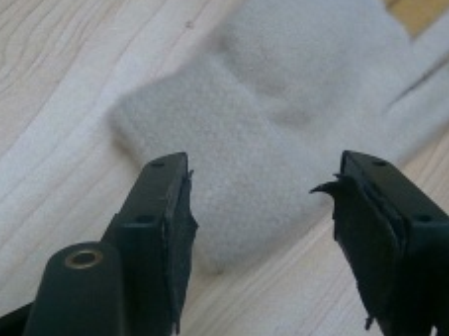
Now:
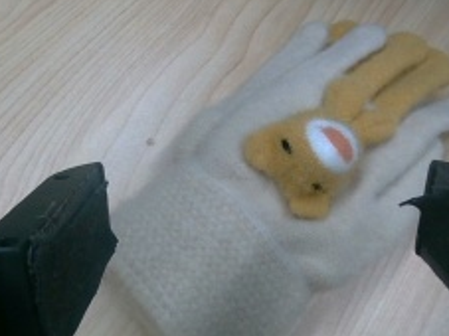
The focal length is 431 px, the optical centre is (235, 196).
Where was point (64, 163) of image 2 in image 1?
[96, 33]
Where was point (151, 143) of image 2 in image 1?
[190, 26]
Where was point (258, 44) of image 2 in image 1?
out of view
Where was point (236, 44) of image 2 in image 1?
out of view
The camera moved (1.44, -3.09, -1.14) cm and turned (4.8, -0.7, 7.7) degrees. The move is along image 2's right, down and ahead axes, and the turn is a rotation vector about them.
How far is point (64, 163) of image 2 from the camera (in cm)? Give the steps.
In image 1: (96, 33)
Lens distortion: small
Without the rotation = (96, 33) rotated by (-4.8, 0.7, -7.7) degrees = (88, 92)
Shift in y = 92 − 163 = -71 px
Pixels from centre = 92 − 196 = -104 px
Depth = (focal length × move down − pixels from centre × move ahead) / shift = (431 × (-3.09) − (-104) × (-1.14)) / (-71) = (-1331.79 − 118.56) / (-71) = -1450.35 / (-71) = 20.4 cm
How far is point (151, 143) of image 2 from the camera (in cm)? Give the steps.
In image 1: (190, 26)
Lens distortion: small
Without the rotation = (190, 26) rotated by (-4.8, 0.7, -7.7) degrees = (177, 73)
Shift in y = 73 − 143 = -70 px
Pixels from centre = 73 − 196 = -123 px
Depth = (focal length × move down − pixels from centre × move ahead) / shift = (431 × (-3.09) − (-123) × (-1.14)) / (-70) = (-1331.79 − 140.22) / (-70) = -1472.01 / (-70) = 21.0 cm
